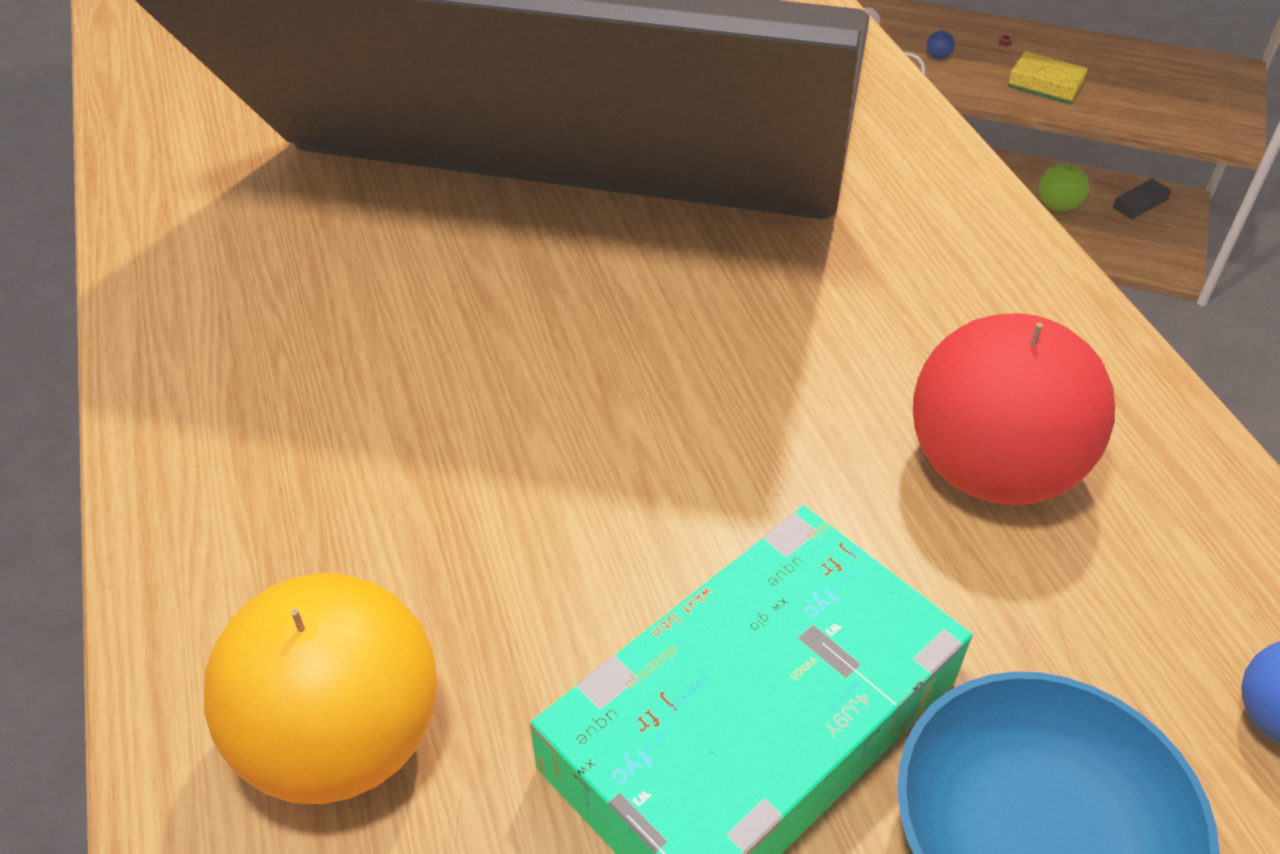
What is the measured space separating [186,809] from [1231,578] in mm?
416

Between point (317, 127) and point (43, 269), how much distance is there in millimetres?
1480

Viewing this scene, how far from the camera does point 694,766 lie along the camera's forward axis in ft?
1.30

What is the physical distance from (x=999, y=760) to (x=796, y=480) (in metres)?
0.15

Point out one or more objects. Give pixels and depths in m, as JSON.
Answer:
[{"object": "laptop", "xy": [555, 88], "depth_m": 0.541}]

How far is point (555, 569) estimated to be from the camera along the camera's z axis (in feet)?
1.62

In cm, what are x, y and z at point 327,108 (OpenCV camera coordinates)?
(-16.2, -16.5, 62.0)

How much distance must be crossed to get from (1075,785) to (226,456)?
14.79 inches

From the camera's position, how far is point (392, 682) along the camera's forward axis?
39.1cm

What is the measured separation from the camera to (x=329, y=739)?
14.96 inches

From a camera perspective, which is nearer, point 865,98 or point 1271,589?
point 1271,589

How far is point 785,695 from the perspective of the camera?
414 millimetres

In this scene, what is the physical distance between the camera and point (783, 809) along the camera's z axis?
1.267ft

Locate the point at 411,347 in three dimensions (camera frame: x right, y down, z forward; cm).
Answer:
(-11.2, -3.9, 58.3)

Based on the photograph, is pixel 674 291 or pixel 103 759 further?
pixel 674 291

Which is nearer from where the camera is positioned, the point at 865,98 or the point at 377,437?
the point at 377,437

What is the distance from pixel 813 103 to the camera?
0.51 metres

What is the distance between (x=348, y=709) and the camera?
38.2 centimetres
